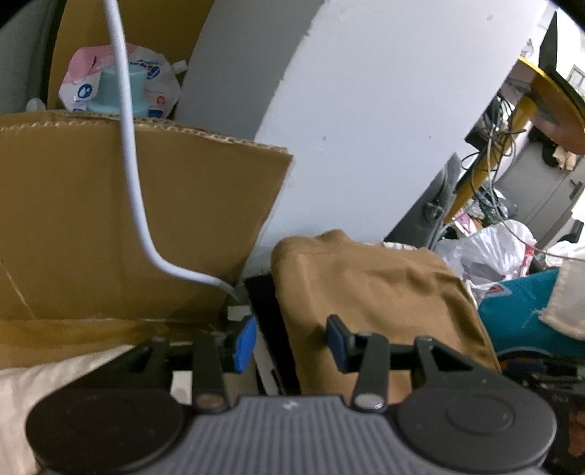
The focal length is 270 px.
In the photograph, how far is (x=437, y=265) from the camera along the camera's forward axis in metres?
0.279

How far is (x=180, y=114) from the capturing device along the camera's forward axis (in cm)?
33.4

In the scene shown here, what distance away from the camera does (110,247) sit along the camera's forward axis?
167 millimetres

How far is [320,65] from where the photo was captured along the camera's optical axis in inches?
5.06

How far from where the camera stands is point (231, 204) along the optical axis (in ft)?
0.563

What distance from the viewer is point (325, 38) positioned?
0.375 ft

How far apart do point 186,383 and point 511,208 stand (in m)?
2.296

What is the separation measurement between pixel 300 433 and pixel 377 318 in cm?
15.2

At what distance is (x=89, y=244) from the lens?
0.157m

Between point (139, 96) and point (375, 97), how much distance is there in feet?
0.554

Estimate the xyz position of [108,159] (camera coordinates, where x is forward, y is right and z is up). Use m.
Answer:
(0.119, -0.101, 0.054)

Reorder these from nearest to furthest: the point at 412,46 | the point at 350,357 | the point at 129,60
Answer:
the point at 350,357 → the point at 412,46 → the point at 129,60

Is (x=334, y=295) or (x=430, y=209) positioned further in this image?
(x=430, y=209)

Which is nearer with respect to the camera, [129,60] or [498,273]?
[129,60]

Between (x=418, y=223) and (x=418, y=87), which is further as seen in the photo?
(x=418, y=223)

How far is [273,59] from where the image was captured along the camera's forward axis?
0.136 metres

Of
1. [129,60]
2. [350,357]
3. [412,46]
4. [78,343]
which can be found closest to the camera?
[350,357]

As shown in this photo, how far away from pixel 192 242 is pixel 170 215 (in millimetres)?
31

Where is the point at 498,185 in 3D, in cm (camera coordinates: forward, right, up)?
(165.1, 169.2, 57.9)

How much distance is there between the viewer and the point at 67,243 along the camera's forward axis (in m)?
0.148

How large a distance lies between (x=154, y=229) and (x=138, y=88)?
104 mm

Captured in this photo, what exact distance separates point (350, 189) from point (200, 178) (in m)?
0.135

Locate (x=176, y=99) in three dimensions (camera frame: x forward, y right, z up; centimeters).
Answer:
(34.7, -18.0, 25.1)
